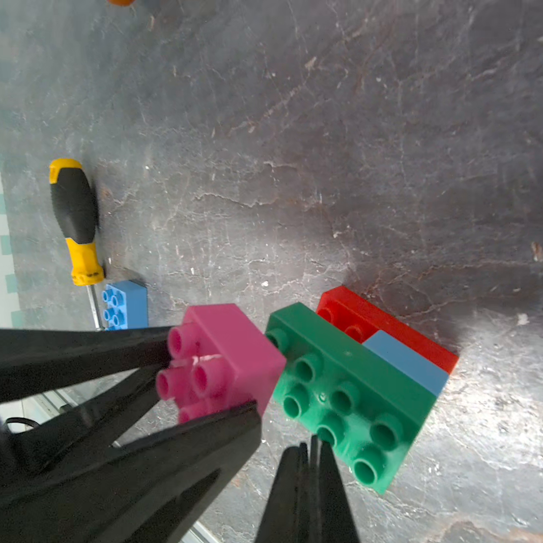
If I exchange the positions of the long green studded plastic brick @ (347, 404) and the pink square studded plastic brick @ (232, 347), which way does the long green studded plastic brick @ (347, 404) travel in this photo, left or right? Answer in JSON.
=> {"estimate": "left"}
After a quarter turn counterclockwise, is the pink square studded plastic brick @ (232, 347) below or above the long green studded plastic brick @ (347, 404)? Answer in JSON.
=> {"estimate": "below"}
